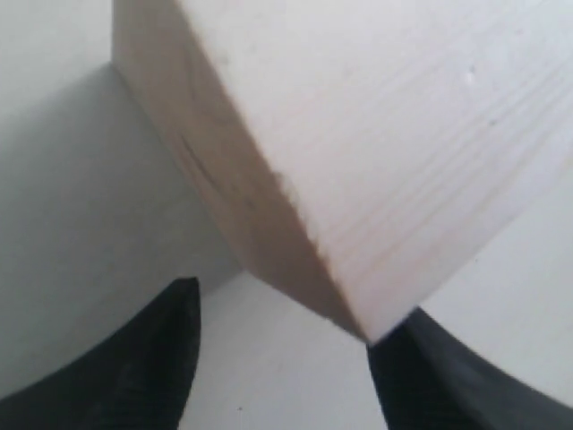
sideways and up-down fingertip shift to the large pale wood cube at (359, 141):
right by 0.010 m and up by 0.055 m
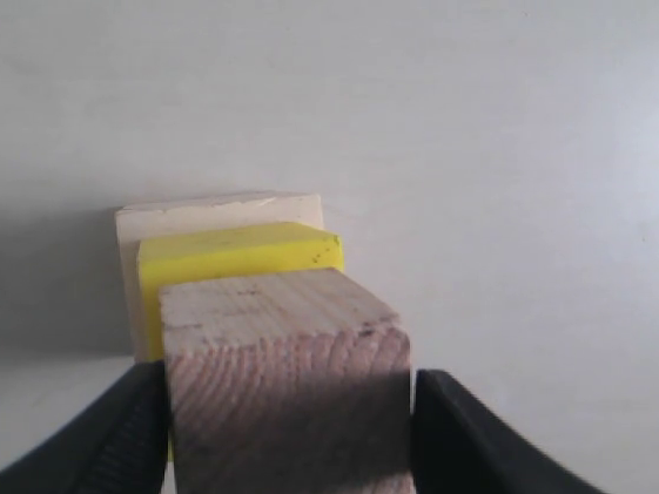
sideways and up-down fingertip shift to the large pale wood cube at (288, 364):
left by 0.002 m and up by 0.016 m
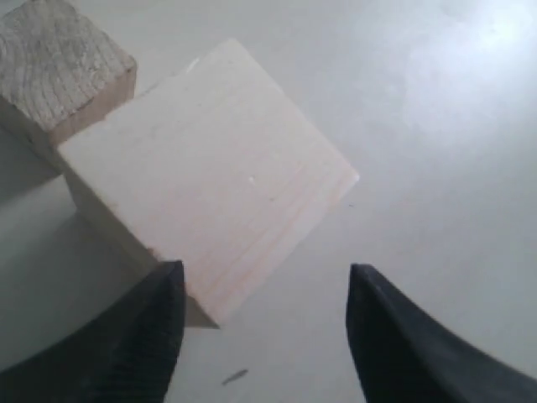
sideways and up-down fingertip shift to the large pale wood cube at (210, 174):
left by 0.021 m and up by 0.024 m
